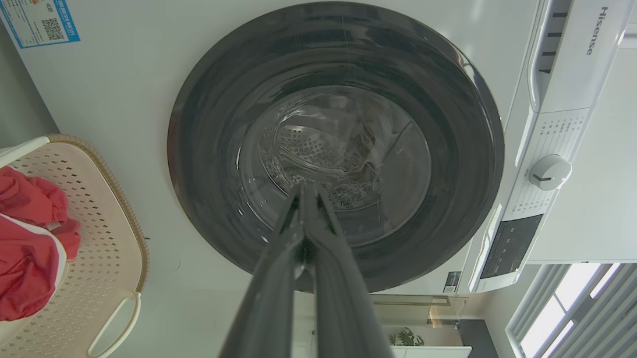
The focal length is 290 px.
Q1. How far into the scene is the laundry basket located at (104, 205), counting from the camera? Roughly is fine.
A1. 43 centimetres

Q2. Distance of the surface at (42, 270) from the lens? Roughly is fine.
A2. 34 centimetres

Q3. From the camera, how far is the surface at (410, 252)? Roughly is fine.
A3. 50 centimetres

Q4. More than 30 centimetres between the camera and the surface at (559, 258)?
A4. yes

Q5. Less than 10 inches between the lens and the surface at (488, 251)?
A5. no

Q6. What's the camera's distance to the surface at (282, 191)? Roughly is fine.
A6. 53 centimetres

